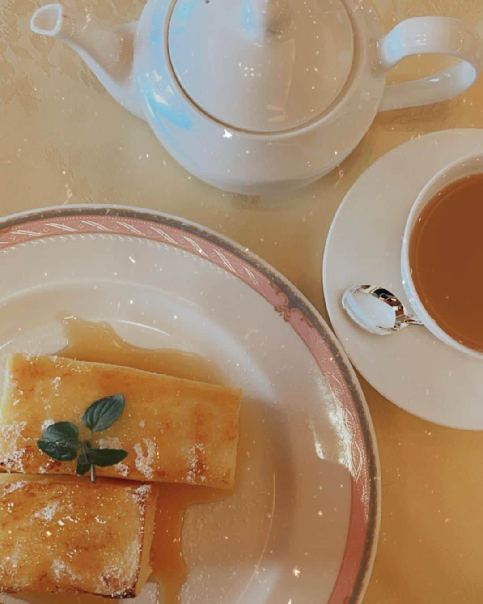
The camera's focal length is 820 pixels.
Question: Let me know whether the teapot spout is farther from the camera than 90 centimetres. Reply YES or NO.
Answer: NO

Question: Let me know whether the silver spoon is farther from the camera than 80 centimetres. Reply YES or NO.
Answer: NO

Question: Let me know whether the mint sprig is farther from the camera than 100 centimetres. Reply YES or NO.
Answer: NO

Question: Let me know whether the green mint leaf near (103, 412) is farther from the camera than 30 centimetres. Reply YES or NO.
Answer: YES

